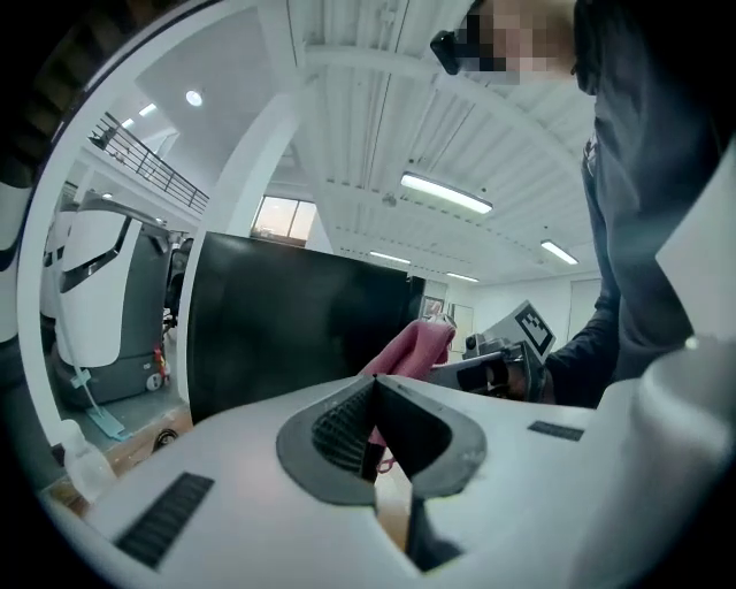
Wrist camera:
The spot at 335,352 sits 26.1 centimetres from the camera.
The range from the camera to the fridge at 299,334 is 25.2 centimetres.
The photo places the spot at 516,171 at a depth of 144.9 centimetres.
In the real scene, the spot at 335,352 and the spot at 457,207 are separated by 307.4 centimetres, point to point.
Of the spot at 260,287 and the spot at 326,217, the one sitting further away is the spot at 326,217.
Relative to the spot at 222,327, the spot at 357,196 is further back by 240.2 centimetres.
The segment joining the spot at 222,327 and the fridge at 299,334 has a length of 13.7 centimetres.
